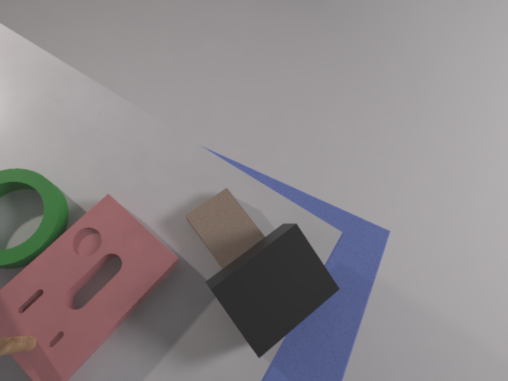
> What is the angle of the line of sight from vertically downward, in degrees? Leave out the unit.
21
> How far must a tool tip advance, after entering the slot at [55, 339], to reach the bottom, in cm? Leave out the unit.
0.3
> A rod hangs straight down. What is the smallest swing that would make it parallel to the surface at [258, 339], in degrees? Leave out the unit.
72
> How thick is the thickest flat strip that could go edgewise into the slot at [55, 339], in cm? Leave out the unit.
0.6
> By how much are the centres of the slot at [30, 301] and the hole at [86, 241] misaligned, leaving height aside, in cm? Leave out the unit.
7.5
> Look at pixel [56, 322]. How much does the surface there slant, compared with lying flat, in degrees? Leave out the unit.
0
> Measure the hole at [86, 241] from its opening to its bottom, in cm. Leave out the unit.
0.4
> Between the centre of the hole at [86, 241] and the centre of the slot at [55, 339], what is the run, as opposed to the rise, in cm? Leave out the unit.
9.7
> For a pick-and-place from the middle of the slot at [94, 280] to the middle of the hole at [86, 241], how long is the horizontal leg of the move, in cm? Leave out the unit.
4.3
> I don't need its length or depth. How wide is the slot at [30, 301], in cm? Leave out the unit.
0.7
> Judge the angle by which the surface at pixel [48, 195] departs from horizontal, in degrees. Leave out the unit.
0
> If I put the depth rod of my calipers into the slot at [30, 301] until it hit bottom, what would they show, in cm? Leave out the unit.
0.9
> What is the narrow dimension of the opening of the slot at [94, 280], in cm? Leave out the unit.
2.4
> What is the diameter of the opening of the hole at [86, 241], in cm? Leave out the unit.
3.1
